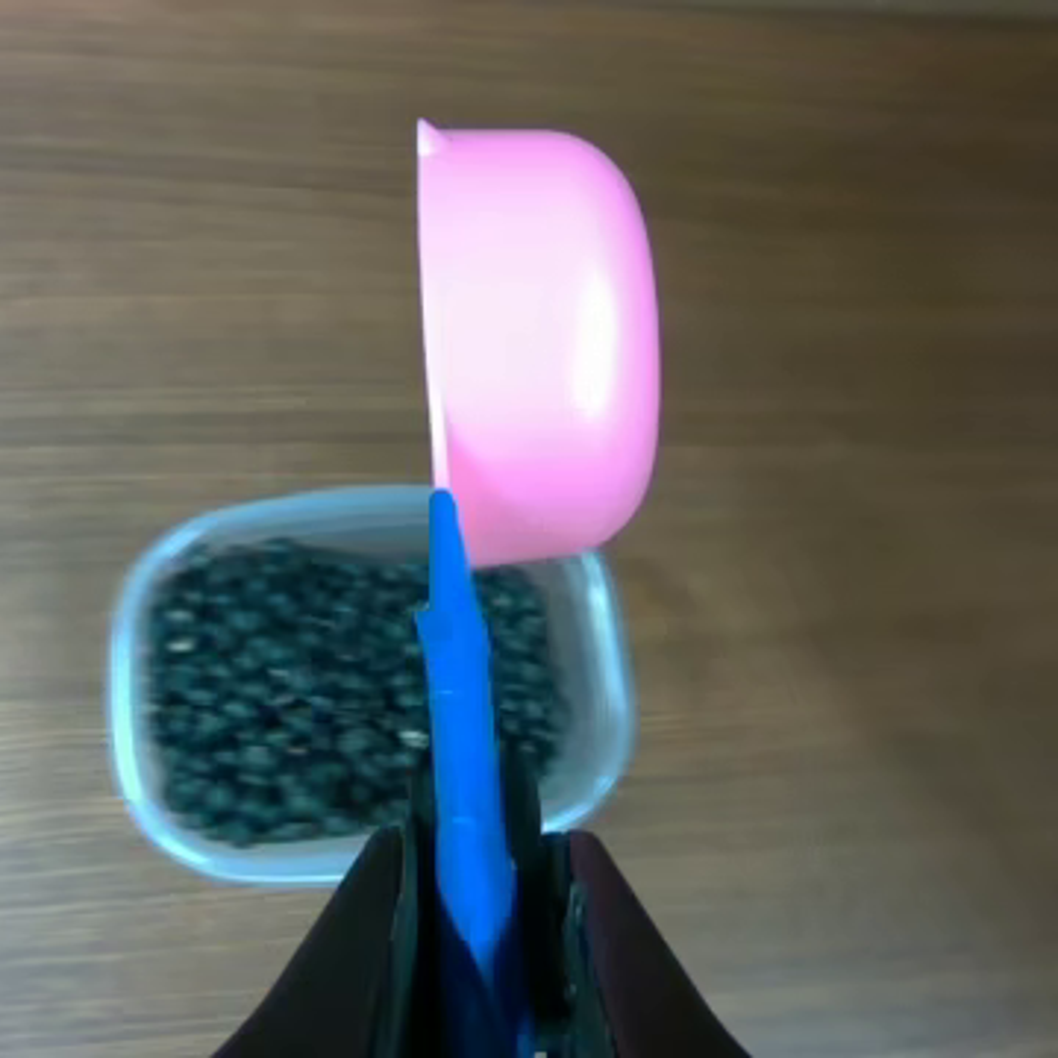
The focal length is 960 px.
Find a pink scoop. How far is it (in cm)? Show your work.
Pixel: (536, 245)
Edges: (427, 345), (656, 333)
Size in pixels = sqrt((656 - 427)^2 + (345 - 333)^2) = 229 px
True size: about 3.3 cm
Depth = focal length * true size / size in pixels = 960 * 3.3 / 229 = 13.8 cm
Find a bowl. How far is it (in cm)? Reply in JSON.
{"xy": [365, 518], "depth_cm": 31.8}
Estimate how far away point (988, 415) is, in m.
0.457
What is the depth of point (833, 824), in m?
0.382
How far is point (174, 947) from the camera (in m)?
0.331
